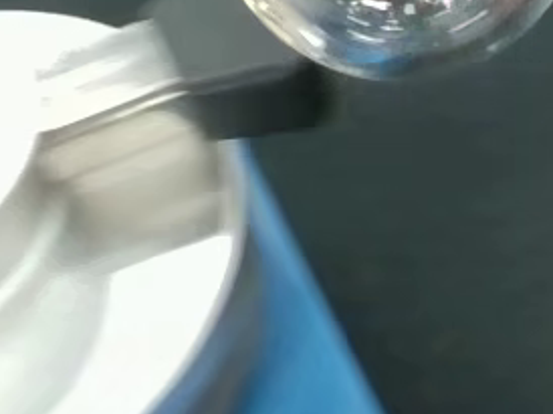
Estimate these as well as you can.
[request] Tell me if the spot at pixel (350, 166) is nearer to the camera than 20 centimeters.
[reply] No.
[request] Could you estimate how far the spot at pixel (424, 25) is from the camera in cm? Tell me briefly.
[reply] Approximately 18.1 centimeters.
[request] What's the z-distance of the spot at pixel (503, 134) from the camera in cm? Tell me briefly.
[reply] Close to 37.6 centimeters.
